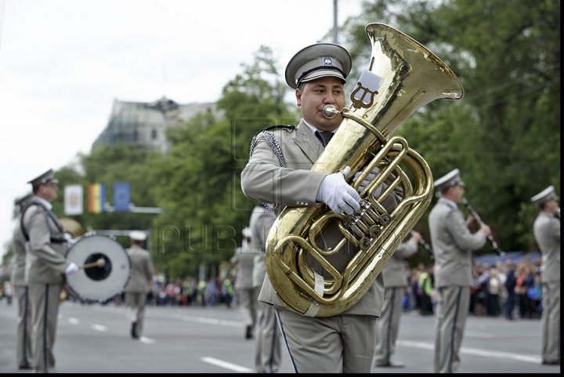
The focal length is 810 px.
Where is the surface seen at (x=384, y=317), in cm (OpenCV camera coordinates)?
(126, 160, 995)

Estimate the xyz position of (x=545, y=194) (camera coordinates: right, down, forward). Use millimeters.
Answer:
(3229, 77, 9867)

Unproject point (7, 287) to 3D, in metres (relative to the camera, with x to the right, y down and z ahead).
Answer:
(-19.81, 7.12, 58.12)

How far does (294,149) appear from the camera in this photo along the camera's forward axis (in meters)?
4.21

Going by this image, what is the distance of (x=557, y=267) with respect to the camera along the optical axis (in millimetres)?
9703

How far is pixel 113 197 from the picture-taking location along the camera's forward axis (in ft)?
187

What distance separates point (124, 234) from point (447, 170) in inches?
1413

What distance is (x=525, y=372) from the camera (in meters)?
8.57

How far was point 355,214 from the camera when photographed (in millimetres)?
3861

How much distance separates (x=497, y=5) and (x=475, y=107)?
411cm

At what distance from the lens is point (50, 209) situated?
328 inches

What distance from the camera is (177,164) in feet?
122

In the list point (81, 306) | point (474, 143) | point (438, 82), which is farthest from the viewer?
point (81, 306)

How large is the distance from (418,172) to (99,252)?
5.39 meters

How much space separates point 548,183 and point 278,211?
2562 centimetres

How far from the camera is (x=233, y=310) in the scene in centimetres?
3091

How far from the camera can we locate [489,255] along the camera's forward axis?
3042 cm

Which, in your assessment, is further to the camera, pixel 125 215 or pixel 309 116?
pixel 125 215

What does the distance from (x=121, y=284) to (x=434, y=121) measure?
2527cm

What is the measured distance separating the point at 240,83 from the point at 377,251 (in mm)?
16636

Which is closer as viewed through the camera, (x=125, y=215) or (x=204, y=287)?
(x=204, y=287)

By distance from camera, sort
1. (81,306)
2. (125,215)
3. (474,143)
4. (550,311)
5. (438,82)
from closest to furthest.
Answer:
1. (438,82)
2. (550,311)
3. (474,143)
4. (81,306)
5. (125,215)

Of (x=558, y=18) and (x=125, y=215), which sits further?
(x=125, y=215)
